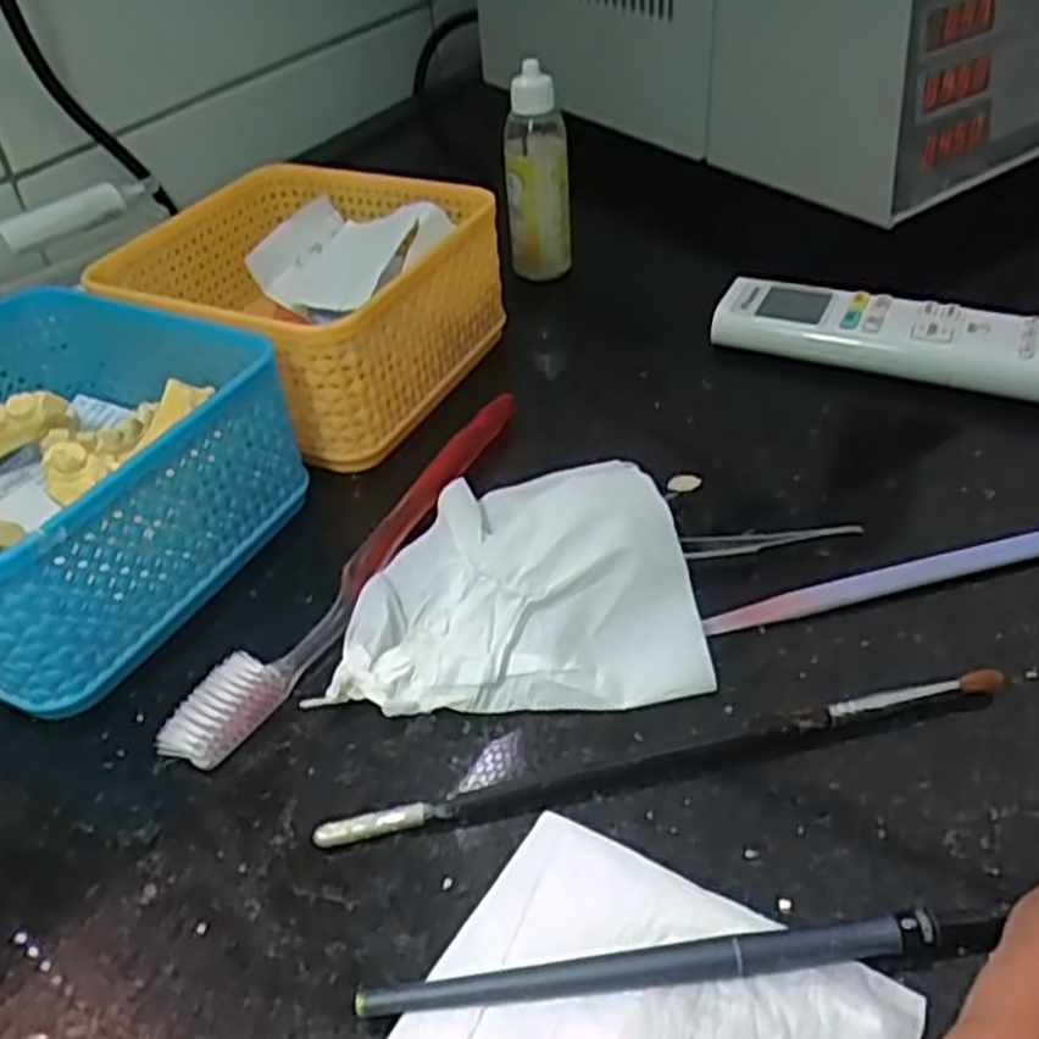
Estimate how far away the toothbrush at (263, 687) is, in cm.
32.4
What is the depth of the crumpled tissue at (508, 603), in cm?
29.3
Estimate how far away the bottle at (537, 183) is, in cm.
50.0
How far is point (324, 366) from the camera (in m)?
0.373
